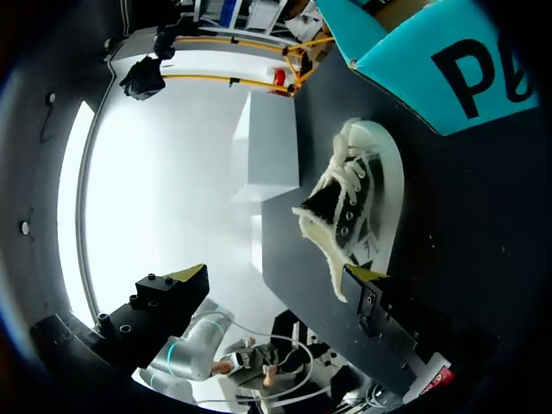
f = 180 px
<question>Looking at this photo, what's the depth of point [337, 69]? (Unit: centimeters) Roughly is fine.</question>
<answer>30 cm</answer>
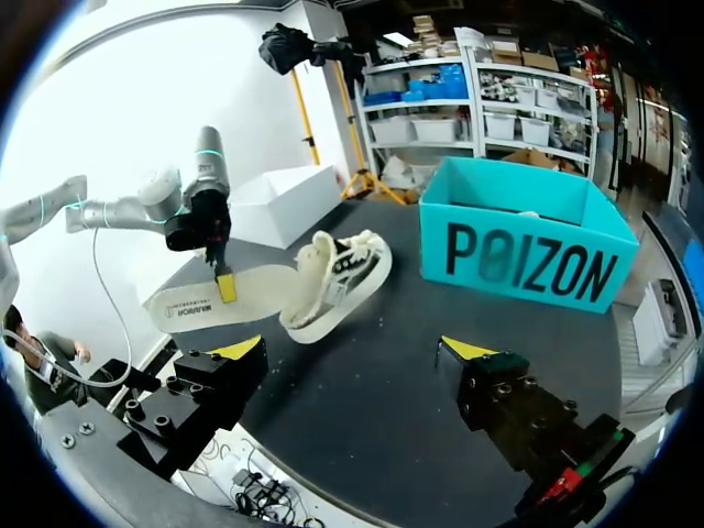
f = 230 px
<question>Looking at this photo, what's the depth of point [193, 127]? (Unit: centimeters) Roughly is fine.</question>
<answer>117 cm</answer>
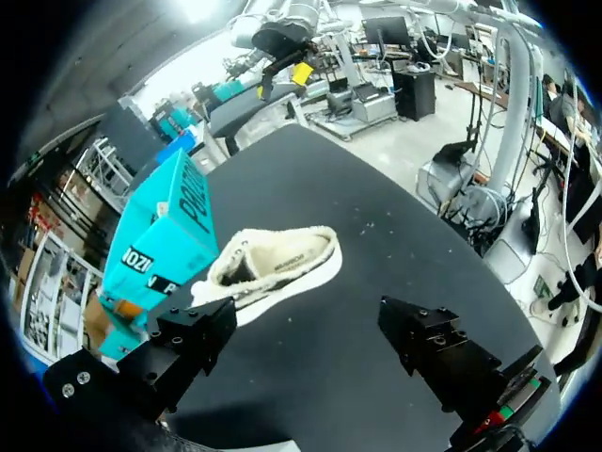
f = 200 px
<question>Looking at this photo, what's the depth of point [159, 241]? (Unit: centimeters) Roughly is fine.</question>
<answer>29 cm</answer>
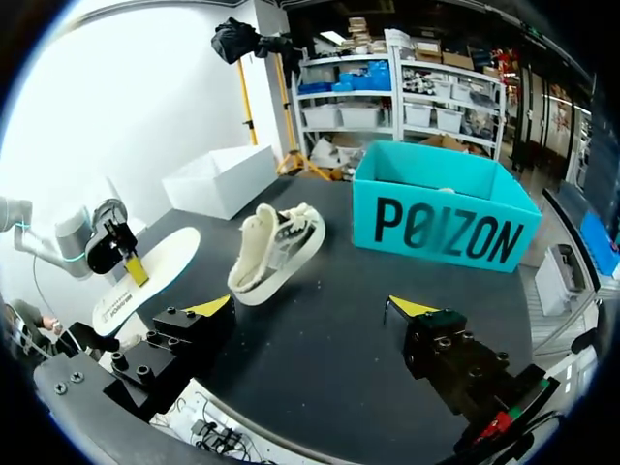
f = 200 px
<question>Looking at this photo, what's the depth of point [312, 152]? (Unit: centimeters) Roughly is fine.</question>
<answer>263 cm</answer>
